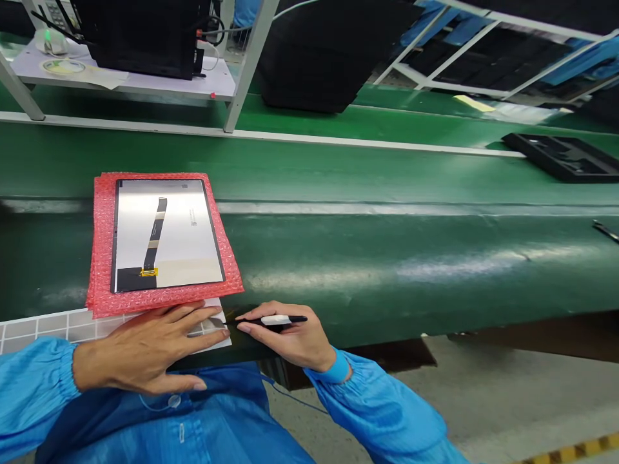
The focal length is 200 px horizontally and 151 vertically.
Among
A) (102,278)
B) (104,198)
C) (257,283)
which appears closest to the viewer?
(102,278)

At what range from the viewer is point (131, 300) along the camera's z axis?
19.1cm

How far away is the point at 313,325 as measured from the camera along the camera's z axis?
10.96 inches

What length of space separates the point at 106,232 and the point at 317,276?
14.66 inches

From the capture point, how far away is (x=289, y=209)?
46.6 cm

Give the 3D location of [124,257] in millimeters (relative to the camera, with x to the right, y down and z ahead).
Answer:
(-230, 48, 204)

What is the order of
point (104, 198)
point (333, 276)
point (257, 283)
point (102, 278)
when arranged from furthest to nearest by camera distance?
point (333, 276), point (257, 283), point (104, 198), point (102, 278)

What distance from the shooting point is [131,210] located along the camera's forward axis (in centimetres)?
23.5

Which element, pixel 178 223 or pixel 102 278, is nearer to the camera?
pixel 102 278

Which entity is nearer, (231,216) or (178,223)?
(178,223)

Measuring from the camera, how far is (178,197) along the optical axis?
0.288m

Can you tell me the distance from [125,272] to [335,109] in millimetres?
938

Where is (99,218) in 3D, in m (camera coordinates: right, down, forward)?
(-0.286, -0.025, 0.204)

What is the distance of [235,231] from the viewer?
380mm

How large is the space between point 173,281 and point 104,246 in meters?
0.120

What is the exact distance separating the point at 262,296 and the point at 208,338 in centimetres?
12.4

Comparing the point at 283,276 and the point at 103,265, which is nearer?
the point at 103,265

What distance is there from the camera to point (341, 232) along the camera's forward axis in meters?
0.512

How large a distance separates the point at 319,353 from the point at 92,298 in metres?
0.291

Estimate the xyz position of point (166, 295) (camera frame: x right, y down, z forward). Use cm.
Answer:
(-16.9, 11.1, 22.0)

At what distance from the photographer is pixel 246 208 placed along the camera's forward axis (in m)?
0.416

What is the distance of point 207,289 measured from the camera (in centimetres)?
25.6

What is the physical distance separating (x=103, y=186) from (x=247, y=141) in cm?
42.8
